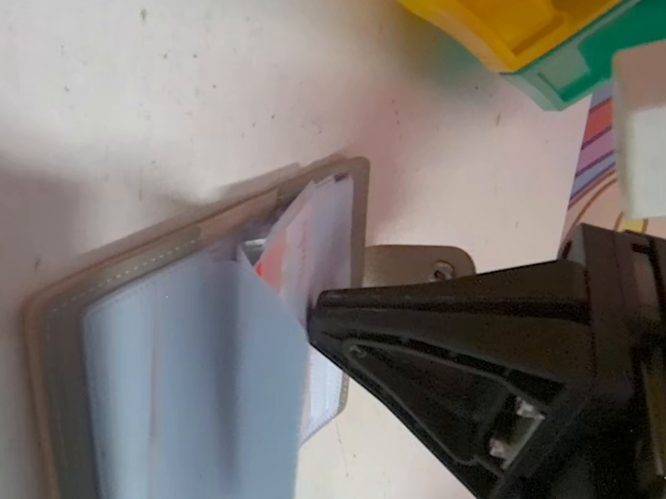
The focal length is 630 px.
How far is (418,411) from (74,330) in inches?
5.20

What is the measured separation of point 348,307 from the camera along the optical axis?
0.728 feet

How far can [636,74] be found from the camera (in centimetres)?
16.2

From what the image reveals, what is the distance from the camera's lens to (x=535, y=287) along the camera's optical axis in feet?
0.72

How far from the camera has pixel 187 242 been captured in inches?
6.20

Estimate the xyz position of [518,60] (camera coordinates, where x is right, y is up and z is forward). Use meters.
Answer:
(0.067, 0.070, 0.284)

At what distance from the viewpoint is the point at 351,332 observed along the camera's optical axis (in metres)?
0.22

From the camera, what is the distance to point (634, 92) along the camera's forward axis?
0.16 meters

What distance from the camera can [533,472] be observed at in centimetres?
21.5

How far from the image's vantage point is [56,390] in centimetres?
12.6

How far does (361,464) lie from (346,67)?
7.62 inches

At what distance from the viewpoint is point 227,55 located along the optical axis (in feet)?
0.54

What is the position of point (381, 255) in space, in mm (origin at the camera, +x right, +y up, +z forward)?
(16, -3, 277)

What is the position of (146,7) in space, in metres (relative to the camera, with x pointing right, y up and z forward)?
(-0.041, 0.050, 0.133)

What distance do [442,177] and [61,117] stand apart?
25.8 cm

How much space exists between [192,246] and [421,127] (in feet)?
0.57
